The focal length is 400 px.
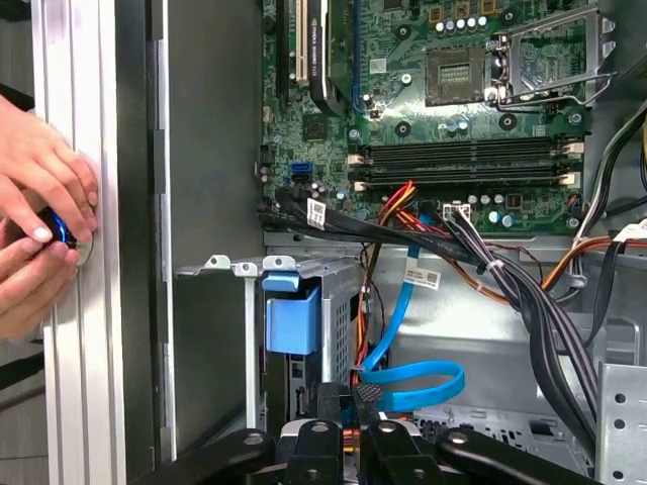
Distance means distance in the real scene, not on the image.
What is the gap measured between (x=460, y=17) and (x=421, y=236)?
170 mm

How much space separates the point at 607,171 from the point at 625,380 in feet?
0.58

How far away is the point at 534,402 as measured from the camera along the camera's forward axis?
30.6cm

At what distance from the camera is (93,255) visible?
1.423 feet

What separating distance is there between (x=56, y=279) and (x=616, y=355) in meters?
0.47

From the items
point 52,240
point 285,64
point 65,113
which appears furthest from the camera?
point 65,113

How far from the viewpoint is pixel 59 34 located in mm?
435

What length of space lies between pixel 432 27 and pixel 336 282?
0.707ft

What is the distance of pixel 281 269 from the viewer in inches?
7.56

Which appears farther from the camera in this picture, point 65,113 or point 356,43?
point 65,113

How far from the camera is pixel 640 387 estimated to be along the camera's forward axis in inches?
5.83

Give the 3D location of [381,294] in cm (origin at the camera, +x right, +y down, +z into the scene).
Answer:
(5.1, 4.0, 33.8)

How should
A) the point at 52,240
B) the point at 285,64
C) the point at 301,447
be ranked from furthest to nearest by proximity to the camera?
the point at 52,240 → the point at 285,64 → the point at 301,447

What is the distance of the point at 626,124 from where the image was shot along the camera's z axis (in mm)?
259

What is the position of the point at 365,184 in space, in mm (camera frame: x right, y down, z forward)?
(33, -46, 298)

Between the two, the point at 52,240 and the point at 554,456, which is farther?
the point at 52,240

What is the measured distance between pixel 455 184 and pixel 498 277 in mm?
85

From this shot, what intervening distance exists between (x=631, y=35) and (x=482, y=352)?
227 millimetres

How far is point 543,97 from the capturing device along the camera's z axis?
0.28m

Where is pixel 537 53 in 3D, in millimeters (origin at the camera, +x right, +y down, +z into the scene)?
(152, -137, 279)

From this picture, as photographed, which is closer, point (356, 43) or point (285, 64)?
point (356, 43)

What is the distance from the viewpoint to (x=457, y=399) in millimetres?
324

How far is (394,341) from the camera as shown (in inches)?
13.23
